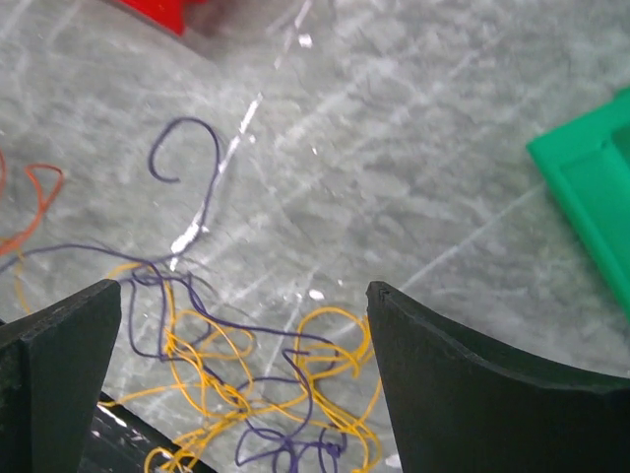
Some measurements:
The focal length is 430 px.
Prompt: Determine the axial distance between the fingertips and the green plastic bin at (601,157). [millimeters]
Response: about 52 millimeters

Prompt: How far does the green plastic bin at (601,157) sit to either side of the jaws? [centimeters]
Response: 14 centimeters right

